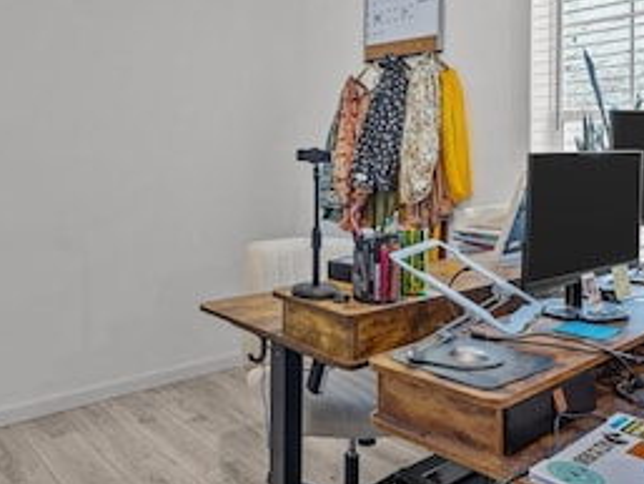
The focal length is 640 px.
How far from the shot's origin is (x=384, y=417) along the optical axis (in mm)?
1412

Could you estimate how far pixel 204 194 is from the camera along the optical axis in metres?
3.62

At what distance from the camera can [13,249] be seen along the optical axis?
2939mm

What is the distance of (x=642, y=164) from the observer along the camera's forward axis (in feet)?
6.35

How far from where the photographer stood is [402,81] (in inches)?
129

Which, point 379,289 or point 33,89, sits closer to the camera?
point 379,289

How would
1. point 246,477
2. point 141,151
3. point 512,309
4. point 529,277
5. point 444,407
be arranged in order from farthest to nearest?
point 141,151
point 246,477
point 512,309
point 529,277
point 444,407

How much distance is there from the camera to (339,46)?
372 cm

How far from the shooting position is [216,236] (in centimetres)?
372

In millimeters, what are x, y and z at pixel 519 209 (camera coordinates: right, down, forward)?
(562, -110, 1906)

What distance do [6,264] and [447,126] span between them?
2.19 m

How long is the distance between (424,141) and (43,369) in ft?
7.03

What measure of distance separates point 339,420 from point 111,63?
211 cm

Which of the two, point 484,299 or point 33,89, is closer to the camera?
point 484,299

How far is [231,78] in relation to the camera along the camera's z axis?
3654mm

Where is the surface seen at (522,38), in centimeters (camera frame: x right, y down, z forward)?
(89, -93, 285)

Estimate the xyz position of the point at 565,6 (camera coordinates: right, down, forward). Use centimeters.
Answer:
(105, -104, 276)

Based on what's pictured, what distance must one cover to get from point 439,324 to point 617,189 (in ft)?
1.99

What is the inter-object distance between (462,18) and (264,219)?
165 centimetres

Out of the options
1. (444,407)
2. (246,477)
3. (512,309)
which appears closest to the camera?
(444,407)

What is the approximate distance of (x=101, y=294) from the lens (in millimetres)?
3270

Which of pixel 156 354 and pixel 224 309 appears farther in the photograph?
pixel 156 354

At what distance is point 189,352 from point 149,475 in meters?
1.07
